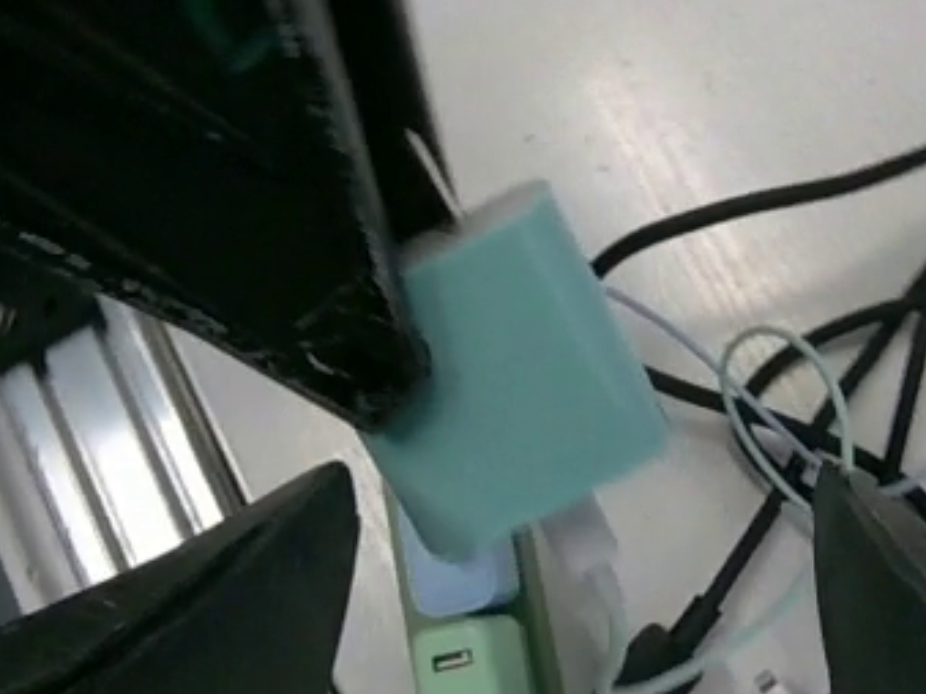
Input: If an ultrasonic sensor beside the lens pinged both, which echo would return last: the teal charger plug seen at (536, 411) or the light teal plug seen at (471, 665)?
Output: The light teal plug.
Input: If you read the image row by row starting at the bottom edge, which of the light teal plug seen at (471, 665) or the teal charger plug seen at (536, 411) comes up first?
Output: The light teal plug.
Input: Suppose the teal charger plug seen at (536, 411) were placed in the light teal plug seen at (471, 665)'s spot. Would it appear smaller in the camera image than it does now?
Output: Yes.
